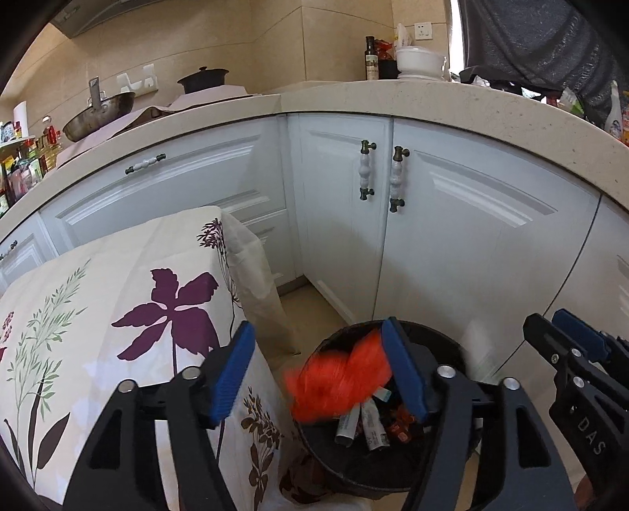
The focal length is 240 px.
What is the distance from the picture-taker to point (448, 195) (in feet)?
1.043

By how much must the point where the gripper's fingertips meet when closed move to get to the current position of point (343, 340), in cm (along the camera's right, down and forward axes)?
(3.9, 8.6, 23.4)

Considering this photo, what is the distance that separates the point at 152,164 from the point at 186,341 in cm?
57.0

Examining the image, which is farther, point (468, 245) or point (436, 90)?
point (468, 245)

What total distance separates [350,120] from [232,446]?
52.8 centimetres

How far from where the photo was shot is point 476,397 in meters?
0.061

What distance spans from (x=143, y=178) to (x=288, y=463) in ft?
2.353

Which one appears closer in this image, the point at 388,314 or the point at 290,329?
the point at 388,314

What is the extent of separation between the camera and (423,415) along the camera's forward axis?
59mm

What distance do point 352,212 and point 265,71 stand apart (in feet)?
2.847

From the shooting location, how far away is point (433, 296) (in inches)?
16.56

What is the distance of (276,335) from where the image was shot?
58.9 cm

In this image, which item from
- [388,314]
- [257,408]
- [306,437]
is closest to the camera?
[257,408]

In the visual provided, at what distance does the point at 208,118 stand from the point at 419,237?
575mm

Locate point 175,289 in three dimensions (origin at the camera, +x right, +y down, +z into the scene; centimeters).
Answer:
(-13.4, 2.4, 19.9)

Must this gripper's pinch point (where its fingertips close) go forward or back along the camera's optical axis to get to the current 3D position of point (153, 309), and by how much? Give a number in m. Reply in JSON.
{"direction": "forward", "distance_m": 0.047}

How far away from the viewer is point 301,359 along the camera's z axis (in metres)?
0.738

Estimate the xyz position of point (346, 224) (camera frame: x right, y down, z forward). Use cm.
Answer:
(7.1, -9.7, 58.7)

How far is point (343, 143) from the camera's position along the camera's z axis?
0.471 meters

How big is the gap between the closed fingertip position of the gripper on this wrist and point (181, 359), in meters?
0.101

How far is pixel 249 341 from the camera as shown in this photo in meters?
0.109

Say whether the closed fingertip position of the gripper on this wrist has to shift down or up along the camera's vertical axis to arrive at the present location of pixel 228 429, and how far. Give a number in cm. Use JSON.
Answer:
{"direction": "down", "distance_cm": 8.7}

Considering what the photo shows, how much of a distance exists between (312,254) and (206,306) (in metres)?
0.661

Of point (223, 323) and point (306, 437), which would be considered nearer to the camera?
point (223, 323)

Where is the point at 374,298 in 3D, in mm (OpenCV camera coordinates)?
(146, 90, 607)

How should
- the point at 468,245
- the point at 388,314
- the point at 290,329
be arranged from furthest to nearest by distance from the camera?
the point at 290,329
the point at 388,314
the point at 468,245

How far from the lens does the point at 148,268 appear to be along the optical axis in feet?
0.750
